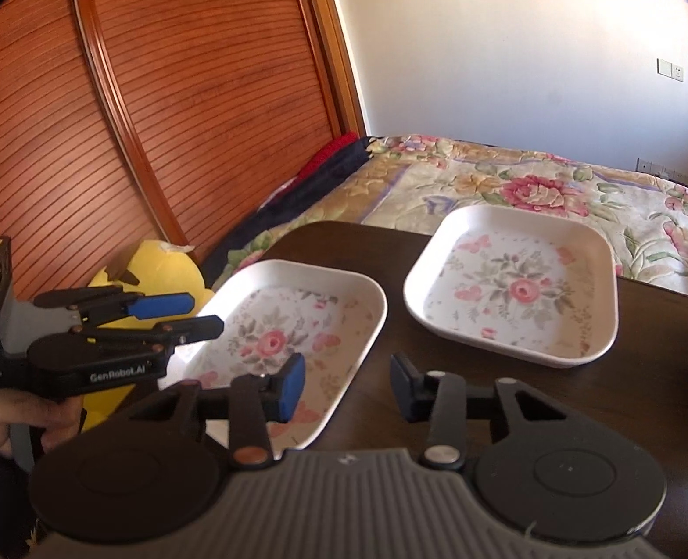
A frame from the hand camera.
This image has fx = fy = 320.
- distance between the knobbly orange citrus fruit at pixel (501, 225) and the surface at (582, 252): knobbly orange citrus fruit not visible
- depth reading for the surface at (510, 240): 240 millimeters
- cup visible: no
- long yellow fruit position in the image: not in view
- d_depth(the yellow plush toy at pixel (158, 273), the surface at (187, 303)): 266 millimeters
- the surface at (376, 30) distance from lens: 1479 millimeters
